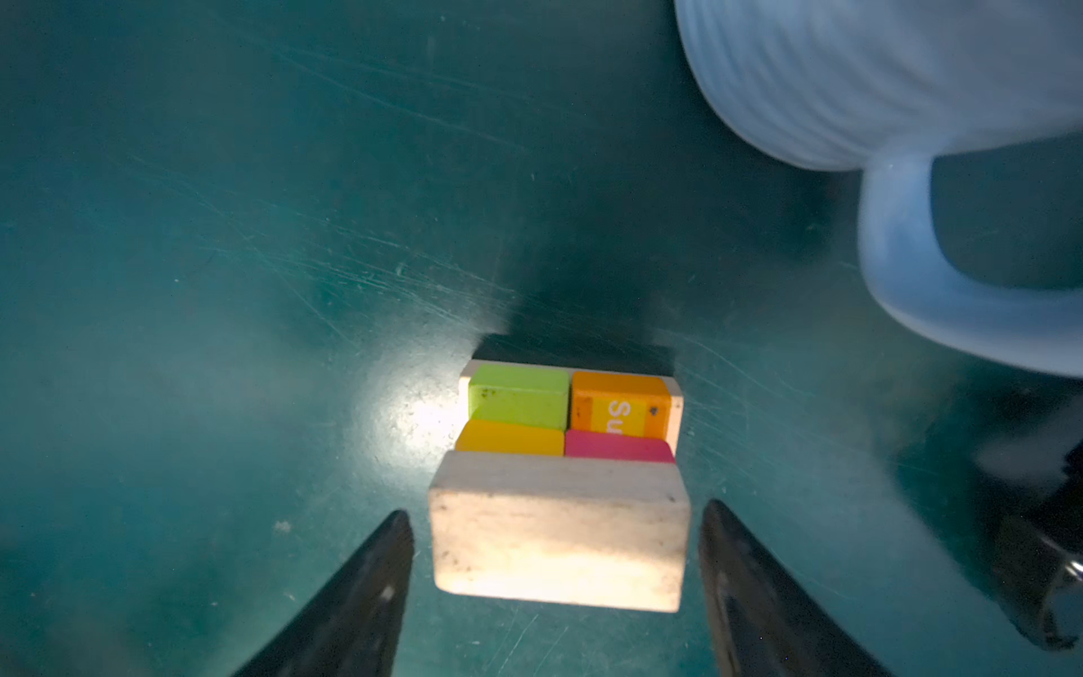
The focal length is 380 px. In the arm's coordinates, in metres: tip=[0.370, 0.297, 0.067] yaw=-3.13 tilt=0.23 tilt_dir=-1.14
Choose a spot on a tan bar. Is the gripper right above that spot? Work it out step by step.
Tan bar: pixel (559, 540)
Where the gripper would land: (540, 527)
Offset right in the image ≈ 0.005 m
Offset up in the image ≈ 0.003 m
Image right, in the arm's axes = (cos(yaw), sin(yaw)) = (cos(-3.13), sin(-3.13)) = (-1.000, -0.012)
Image up, in the arm's axes = (-sin(yaw), cos(yaw)) = (0.012, -1.000)
Move = offset right * image right + offset up * image up = 0.005 * (-1.000, -0.012) + 0.003 * (0.012, -1.000) = (-0.005, -0.003) m
Goal = tip + move = (0.370, 0.297) + (-0.005, -0.003) = (0.365, 0.294) m
Length of the move = sqrt((-0.005)^2 + (-0.003)^2) = 0.006 m
Lined up (within 0.02 m)? 0.006 < 0.02, so yes
